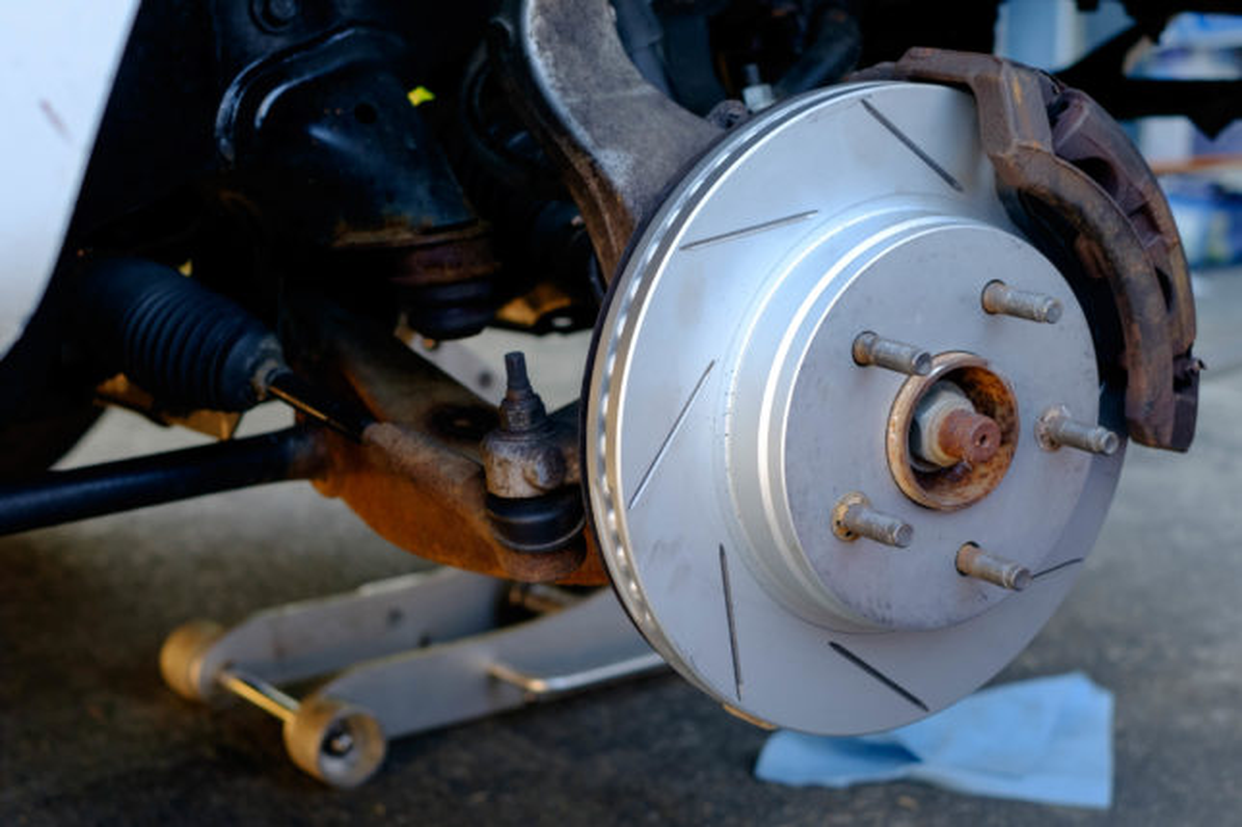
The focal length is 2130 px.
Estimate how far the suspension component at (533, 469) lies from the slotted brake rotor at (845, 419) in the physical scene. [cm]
about 14.4 cm
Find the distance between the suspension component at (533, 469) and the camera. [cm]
about 96.8 cm
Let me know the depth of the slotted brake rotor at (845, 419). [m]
about 0.934 m
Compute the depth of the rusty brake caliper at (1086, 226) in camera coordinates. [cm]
about 97.9 cm
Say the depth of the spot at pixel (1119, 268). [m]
about 0.990 m
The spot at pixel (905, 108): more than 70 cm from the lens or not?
yes
